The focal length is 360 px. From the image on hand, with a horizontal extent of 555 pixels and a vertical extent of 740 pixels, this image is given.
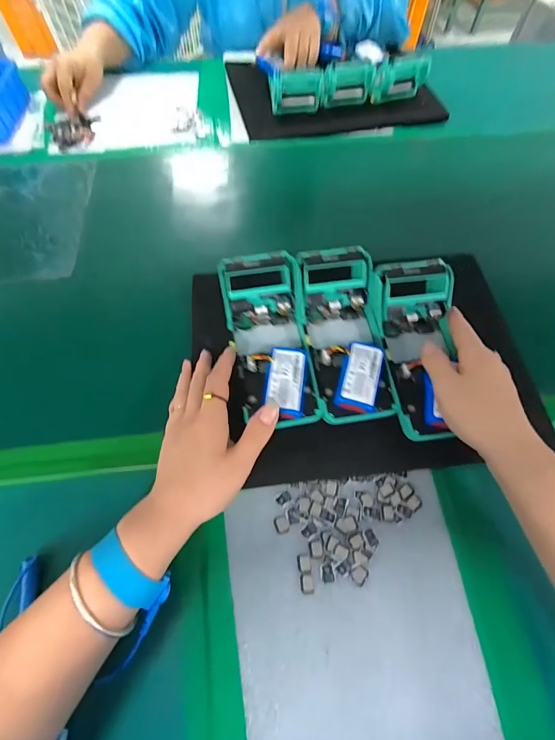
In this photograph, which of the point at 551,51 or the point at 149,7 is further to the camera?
the point at 551,51

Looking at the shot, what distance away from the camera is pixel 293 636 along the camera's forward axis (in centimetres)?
28.8

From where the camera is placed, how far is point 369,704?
267 mm

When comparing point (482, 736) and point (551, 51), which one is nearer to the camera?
point (482, 736)

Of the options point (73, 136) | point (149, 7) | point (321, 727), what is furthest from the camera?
point (149, 7)

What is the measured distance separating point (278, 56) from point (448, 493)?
2.403ft

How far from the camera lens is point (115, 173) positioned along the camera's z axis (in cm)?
53.9

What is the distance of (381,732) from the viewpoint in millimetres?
258

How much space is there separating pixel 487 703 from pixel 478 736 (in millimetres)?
21

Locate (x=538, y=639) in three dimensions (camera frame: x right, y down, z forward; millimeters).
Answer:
(211, 218, 290)

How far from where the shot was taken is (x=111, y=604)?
0.249 m

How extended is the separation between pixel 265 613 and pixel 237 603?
0.081 ft

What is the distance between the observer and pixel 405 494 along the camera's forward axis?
0.337m

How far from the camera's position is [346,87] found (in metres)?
0.590

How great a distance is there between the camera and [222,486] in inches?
10.76

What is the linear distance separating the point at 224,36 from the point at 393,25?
32.2 centimetres

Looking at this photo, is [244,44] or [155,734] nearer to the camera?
[155,734]

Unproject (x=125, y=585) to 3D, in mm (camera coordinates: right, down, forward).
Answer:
(-106, 151, 252)

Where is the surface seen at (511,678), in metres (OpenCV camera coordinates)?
(0.181, 0.238, 0.278)

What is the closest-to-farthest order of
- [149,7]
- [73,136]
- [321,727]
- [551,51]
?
[321,727], [73,136], [149,7], [551,51]

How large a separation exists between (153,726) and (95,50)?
0.903 meters

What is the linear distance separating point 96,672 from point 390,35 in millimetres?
984

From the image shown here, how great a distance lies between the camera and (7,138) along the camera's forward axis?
1.920 feet
